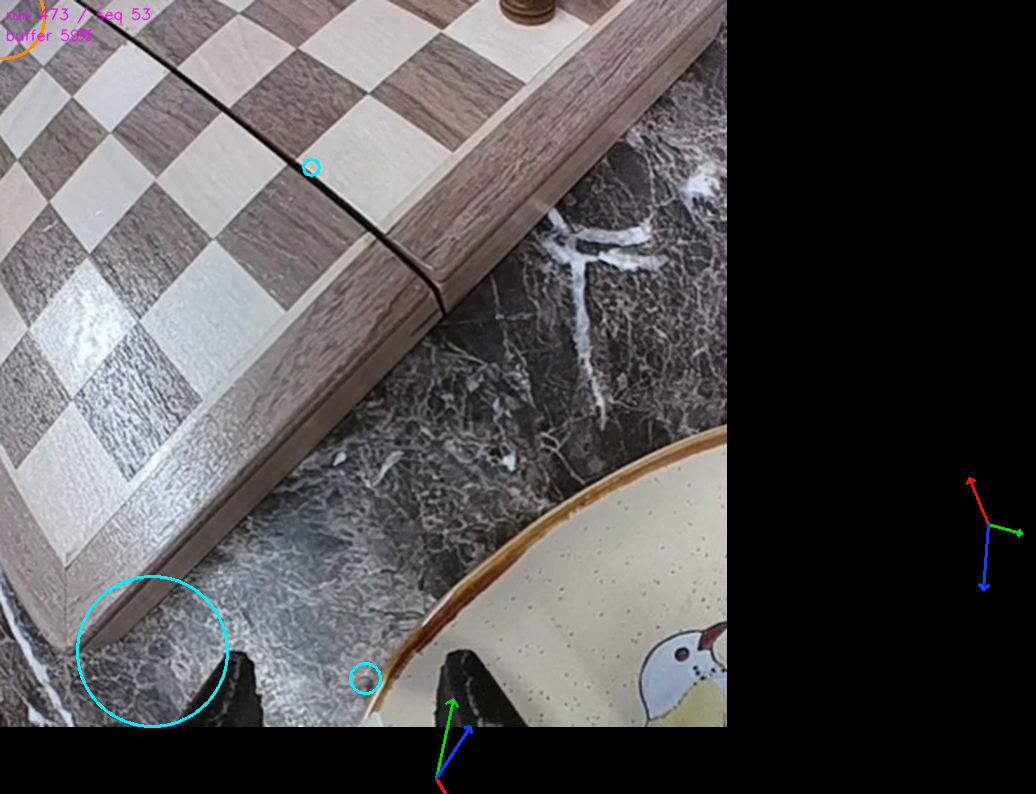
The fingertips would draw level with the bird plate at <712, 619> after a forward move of 1.9 cm.
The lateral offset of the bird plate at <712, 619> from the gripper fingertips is 8.7 cm right.
